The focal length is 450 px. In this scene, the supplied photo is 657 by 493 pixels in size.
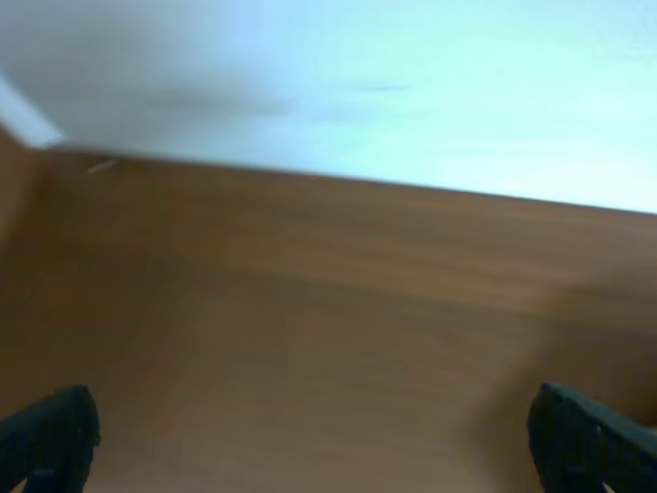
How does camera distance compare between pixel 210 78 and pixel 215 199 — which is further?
pixel 215 199

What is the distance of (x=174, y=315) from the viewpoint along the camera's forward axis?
1.817 feet

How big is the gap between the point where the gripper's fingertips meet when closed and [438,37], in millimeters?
369

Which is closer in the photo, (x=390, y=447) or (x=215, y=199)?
(x=390, y=447)

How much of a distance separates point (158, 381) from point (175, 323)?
71mm

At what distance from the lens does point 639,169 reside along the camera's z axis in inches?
18.65

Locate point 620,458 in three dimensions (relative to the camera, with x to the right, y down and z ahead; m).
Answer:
(0.045, 0.033, 0.069)

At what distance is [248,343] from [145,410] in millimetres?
140

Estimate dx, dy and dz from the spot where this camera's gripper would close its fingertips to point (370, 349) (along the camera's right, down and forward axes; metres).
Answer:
(0.050, 0.084, 0.414)

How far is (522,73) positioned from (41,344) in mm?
630

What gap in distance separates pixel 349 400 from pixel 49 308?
41.3 centimetres

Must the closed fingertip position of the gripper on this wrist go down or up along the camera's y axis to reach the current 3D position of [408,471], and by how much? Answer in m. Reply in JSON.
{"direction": "down", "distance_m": 0.196}

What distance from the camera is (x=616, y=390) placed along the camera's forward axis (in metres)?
0.462

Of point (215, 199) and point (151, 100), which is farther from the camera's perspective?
point (215, 199)

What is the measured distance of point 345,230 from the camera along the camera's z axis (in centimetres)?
57.5

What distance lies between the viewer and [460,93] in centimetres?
43.4

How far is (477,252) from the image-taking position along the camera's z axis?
1.781 ft

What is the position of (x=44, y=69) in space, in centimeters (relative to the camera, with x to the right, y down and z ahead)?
(-35.1, -21.9, 53.8)

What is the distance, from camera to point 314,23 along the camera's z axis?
15.55 inches

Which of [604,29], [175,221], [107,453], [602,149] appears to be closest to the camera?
[604,29]

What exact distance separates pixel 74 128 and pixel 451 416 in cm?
64.8

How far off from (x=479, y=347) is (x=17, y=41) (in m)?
0.631

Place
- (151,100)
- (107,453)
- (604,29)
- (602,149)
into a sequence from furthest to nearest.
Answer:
(151,100), (107,453), (602,149), (604,29)

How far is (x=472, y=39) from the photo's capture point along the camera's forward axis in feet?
1.232

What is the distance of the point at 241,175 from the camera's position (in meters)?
0.631

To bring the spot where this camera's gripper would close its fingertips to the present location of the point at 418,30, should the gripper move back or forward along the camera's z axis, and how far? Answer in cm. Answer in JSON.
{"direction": "forward", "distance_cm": 28.4}

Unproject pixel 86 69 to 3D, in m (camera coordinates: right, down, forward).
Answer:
(-0.287, -0.211, 0.519)
